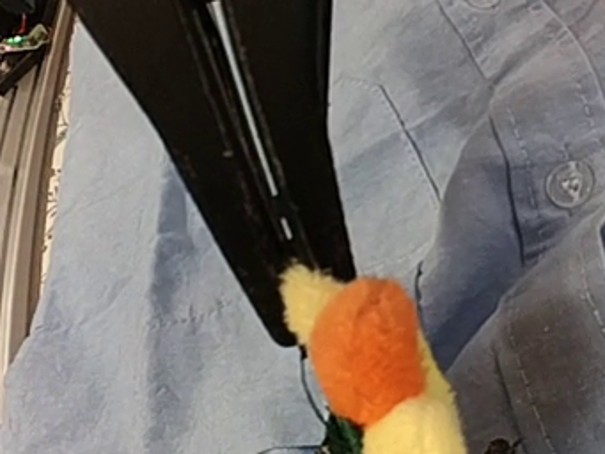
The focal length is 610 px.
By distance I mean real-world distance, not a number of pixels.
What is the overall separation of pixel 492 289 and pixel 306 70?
0.080 metres

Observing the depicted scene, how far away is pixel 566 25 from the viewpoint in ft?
0.529

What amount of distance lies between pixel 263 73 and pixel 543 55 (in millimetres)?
122

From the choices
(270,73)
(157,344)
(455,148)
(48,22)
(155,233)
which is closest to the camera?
(270,73)

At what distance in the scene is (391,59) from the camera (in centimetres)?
19.7

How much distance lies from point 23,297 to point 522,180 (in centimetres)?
23.2

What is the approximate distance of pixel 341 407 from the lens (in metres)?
0.064

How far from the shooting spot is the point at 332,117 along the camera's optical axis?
0.199m

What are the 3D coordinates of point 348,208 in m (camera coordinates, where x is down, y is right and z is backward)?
(-0.005, 0.013, -0.176)

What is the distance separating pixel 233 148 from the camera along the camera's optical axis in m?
0.072

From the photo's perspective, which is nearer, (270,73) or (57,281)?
(270,73)

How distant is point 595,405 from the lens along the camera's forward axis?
98 mm

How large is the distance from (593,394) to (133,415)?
136 millimetres

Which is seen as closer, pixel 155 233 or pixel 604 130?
pixel 604 130

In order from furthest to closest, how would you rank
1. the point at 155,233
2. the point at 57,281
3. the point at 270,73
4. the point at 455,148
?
the point at 57,281 > the point at 155,233 > the point at 455,148 > the point at 270,73

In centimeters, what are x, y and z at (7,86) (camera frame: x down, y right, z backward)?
(-10.3, -23.6, -43.2)

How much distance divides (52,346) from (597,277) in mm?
203

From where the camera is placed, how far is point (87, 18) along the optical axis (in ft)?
0.219

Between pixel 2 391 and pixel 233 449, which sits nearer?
pixel 233 449

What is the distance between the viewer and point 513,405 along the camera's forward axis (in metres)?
0.105

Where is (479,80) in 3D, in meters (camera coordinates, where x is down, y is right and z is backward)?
(-0.043, 0.052, -0.171)

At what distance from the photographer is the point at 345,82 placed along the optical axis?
0.204 meters
